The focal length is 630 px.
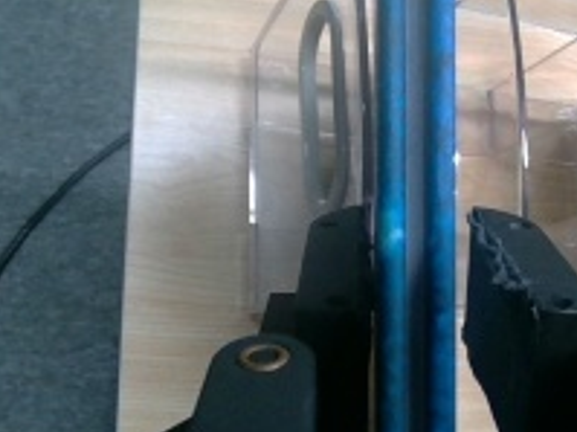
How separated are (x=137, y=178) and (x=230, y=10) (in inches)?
4.27

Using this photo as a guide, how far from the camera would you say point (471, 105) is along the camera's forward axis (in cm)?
39.5

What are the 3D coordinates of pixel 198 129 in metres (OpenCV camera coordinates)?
(-0.046, -0.045, 0.339)

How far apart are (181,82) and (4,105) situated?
0.705 m

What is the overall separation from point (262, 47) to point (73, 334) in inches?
26.95

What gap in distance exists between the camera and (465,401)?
1.172ft

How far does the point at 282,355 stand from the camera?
7.5 cm

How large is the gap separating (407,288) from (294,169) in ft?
0.862

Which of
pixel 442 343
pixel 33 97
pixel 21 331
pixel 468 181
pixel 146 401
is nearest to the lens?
pixel 442 343

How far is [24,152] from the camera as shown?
946 millimetres

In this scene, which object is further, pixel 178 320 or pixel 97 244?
pixel 97 244

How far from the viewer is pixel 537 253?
0.293 ft

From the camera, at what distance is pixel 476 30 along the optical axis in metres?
0.406

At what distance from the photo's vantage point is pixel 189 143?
33.6 centimetres

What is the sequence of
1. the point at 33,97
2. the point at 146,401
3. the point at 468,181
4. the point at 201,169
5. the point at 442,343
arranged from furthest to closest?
the point at 33,97, the point at 468,181, the point at 201,169, the point at 146,401, the point at 442,343

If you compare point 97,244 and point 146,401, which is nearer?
point 146,401

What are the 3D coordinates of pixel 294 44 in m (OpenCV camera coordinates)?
(0.004, -0.095, 0.359)

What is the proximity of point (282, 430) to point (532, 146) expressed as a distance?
0.384 m

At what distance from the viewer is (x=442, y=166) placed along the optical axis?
0.087 metres

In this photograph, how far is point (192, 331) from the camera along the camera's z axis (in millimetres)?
320

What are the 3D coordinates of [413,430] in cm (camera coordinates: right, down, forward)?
(1.7, 3.0, 8.5)

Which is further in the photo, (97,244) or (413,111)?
(97,244)

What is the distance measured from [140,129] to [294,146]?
8.0cm
